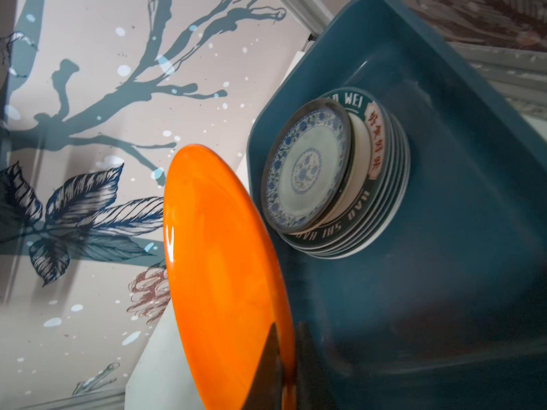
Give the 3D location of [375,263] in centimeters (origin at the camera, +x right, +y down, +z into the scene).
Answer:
(10.8, 5.7, 23.6)

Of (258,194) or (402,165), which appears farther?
(258,194)

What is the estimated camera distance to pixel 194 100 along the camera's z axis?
460mm

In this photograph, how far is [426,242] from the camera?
0.202 metres

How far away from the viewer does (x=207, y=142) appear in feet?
1.689

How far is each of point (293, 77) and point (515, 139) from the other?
0.258 m

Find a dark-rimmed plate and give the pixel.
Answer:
(352, 101)

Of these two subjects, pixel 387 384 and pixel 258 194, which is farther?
pixel 258 194

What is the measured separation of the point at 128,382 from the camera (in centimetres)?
83.4

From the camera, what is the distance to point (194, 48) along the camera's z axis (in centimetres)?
41.2

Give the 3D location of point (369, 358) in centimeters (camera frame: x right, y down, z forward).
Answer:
(9.4, 14.0, 22.0)

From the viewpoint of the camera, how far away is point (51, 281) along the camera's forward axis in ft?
1.838

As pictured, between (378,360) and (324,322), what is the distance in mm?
67

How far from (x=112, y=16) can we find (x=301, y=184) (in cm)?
37.3

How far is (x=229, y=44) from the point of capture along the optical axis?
1.396 ft

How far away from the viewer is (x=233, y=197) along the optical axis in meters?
0.087

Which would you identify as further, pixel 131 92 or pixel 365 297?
pixel 131 92

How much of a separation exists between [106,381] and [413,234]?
1.046m
